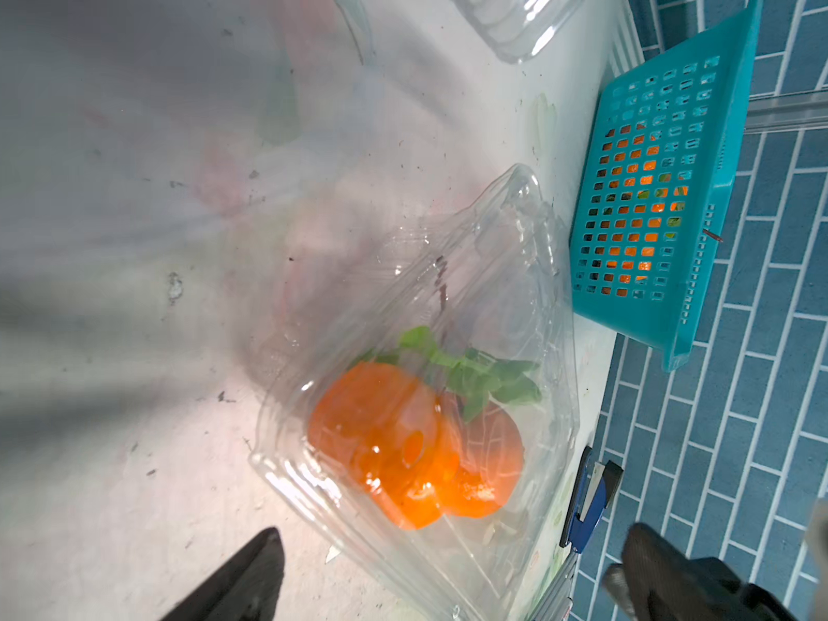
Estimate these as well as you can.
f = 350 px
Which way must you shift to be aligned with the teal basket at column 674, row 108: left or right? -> right
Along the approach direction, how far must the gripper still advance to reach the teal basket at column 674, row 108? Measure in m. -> 0.249
